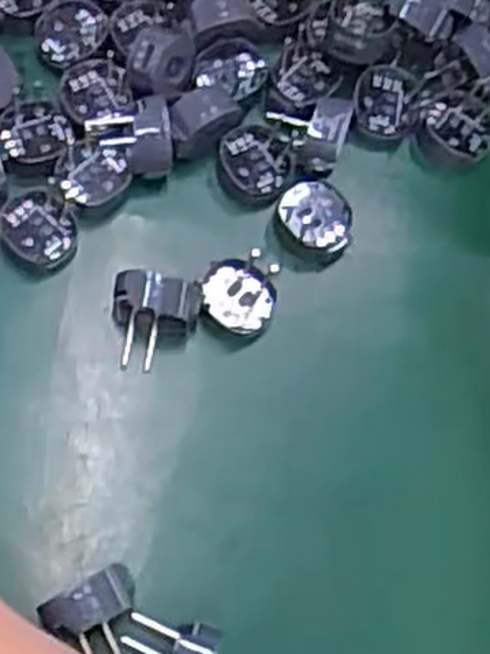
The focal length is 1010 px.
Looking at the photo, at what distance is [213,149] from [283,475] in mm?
121

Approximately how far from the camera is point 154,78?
1.202 ft

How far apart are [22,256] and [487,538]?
18.4 centimetres

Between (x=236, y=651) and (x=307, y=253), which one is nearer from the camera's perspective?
(x=236, y=651)

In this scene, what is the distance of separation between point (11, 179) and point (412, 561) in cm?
19.0

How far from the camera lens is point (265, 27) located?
38.7cm

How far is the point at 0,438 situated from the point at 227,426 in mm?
77

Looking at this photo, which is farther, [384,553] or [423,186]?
[423,186]

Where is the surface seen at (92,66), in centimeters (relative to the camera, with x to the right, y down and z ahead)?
(-5.8, -9.8, 37.3)

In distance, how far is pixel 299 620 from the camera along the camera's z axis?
337 millimetres

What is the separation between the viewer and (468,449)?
0.36m

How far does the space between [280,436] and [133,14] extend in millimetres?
168

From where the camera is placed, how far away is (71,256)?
35.9 cm

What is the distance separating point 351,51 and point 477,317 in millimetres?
109

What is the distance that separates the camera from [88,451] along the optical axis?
341mm

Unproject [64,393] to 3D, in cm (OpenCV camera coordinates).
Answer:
(-6.2, 2.3, 34.4)

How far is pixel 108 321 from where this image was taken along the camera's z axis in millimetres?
354

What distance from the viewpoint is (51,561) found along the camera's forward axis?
32.9cm

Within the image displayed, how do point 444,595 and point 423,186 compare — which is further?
point 423,186

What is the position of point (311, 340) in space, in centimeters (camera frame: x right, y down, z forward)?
(2.3, 0.5, 36.2)

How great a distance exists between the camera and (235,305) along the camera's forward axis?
35.8 cm
